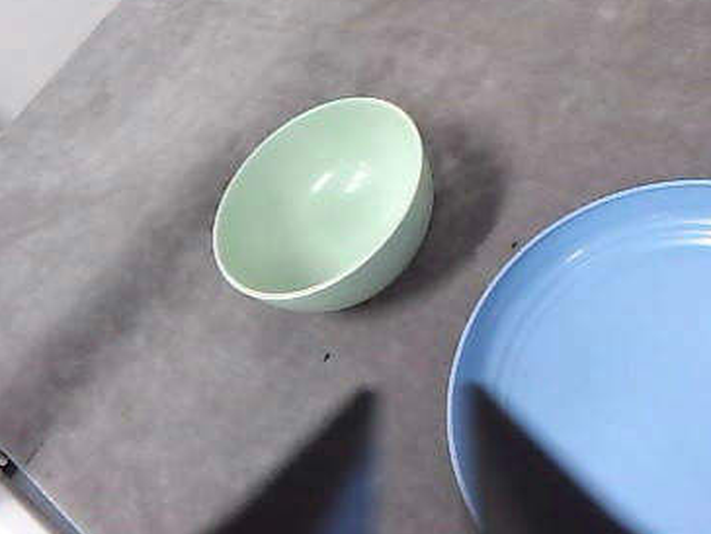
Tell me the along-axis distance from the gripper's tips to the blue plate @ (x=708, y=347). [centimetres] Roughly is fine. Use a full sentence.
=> The fingertips would come level with the blue plate @ (x=708, y=347) after a forward move of 23 centimetres.
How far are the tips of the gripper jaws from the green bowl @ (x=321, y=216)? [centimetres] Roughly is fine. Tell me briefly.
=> The green bowl @ (x=321, y=216) sits 44 centimetres from the gripper's fingertips.
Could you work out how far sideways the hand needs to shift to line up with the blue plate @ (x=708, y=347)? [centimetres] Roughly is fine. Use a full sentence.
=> The off-center distance of the blue plate @ (x=708, y=347) from the gripper centerline is 13 centimetres to the right.
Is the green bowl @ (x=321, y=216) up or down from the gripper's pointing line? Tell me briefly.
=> It's down.
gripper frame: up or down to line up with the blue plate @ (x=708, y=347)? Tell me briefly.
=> It's down in the gripper's frame.
